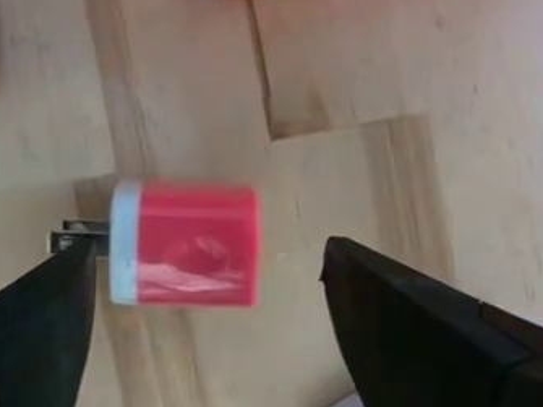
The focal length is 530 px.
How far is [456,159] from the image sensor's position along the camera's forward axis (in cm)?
15.8

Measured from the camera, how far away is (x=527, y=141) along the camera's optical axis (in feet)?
0.53

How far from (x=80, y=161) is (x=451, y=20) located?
111mm

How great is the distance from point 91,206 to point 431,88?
10.1 cm

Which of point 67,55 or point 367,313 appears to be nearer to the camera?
point 367,313

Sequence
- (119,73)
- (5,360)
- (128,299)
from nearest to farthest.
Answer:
(5,360)
(128,299)
(119,73)

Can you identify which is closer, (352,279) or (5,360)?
(5,360)

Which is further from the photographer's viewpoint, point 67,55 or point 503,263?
point 503,263

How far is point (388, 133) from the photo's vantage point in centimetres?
15.5

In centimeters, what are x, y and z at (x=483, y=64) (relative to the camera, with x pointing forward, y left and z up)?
(15.7, -5.7, 3.9)

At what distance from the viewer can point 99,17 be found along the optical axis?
0.14 meters

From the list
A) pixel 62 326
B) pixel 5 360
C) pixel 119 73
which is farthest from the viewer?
pixel 119 73

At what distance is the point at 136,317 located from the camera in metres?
0.15

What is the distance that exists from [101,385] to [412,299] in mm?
107

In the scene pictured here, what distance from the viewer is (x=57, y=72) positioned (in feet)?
0.46

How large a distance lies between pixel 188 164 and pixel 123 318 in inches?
1.92

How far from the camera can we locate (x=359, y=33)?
0.497 feet

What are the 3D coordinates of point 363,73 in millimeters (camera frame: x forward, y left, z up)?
(153, -25, 36)

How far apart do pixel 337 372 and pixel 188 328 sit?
0.04 m

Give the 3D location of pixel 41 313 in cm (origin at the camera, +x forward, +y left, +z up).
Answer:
(6.9, 3.2, -1.5)

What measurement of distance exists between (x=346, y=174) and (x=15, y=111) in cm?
9.6

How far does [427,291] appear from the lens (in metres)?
0.09

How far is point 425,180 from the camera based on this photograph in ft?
0.52
